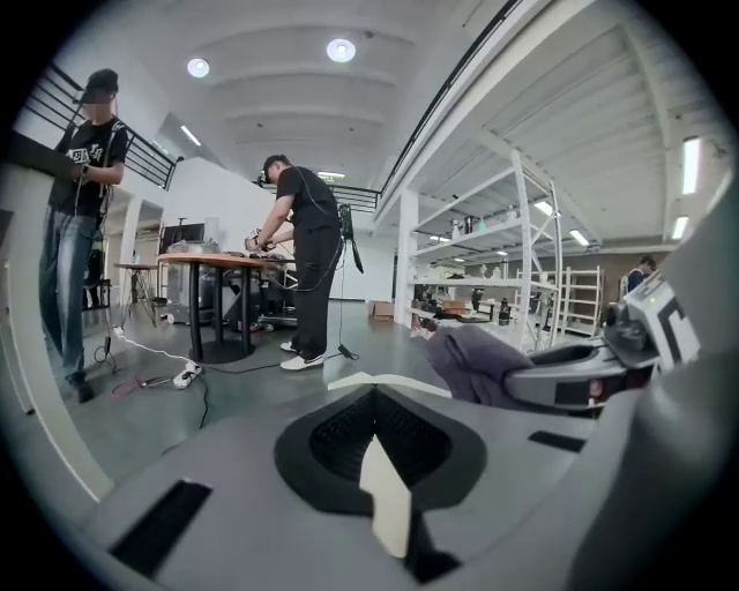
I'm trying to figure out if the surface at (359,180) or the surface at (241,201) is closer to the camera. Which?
surface at (241,201)

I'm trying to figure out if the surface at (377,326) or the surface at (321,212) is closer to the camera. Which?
surface at (321,212)

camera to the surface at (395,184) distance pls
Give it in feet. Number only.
10.0

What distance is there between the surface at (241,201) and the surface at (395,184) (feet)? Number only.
10.7

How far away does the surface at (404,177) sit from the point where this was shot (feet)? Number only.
8.9

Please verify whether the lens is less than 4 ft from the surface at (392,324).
no

